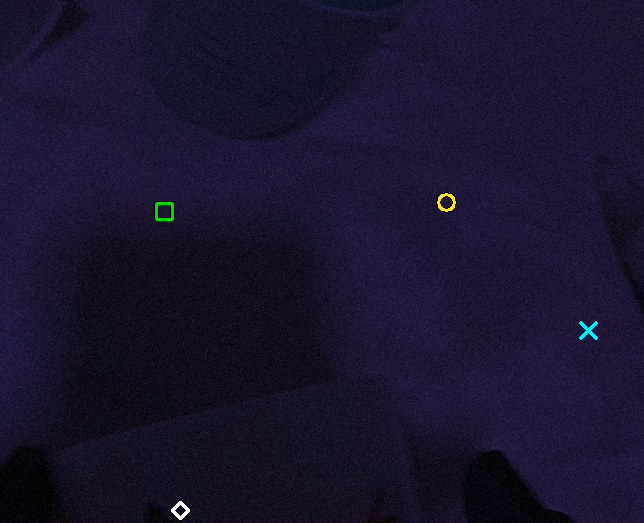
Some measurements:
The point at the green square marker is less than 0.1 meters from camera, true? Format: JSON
{"result": false}
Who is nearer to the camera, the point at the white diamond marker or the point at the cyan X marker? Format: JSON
{"result": "point at the white diamond marker"}
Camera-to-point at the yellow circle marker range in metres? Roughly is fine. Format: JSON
{"result_m": 0.24}
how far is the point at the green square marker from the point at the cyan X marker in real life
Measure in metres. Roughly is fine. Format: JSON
{"result_m": 0.20}
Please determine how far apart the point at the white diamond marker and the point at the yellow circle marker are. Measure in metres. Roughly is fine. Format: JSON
{"result_m": 0.19}
